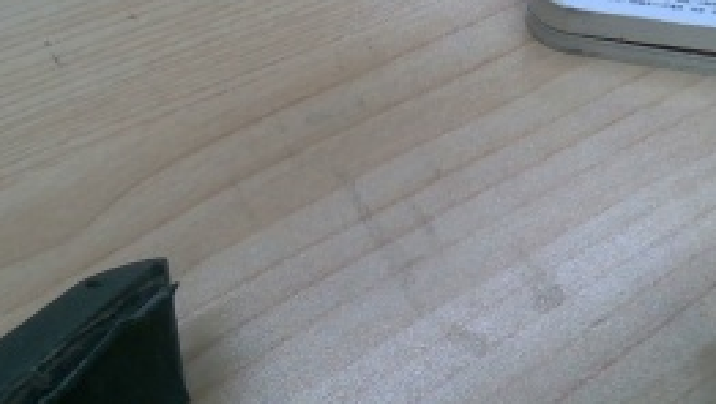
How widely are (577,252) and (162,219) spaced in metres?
0.08

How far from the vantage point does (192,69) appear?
0.432ft

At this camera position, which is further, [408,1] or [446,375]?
[408,1]

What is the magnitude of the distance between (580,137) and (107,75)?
0.327 ft

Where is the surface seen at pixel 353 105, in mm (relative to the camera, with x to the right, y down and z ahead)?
(-1, -20, 124)

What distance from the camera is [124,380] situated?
7.1cm

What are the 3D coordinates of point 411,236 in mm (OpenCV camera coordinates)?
(10, 6, 108)

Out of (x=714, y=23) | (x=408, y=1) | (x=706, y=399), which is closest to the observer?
(x=706, y=399)

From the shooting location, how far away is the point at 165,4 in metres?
0.14

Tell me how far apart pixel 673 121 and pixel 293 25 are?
3.29 inches

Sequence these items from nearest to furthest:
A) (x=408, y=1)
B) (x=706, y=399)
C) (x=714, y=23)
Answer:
(x=706, y=399)
(x=714, y=23)
(x=408, y=1)

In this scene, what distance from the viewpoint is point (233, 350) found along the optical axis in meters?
0.10

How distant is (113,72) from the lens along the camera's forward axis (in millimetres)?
132

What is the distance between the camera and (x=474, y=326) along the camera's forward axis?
0.322ft

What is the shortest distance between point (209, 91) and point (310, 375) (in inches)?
2.55

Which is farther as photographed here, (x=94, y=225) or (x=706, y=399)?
(x=94, y=225)

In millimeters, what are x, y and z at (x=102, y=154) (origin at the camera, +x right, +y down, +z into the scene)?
(-50, -9, 122)

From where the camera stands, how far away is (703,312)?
0.10 m

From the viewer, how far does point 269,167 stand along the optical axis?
11.7 centimetres

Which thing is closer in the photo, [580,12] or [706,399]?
[706,399]

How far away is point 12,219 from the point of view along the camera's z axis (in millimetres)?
115

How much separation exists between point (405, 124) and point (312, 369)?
52 mm

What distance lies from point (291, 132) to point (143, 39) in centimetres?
4.3
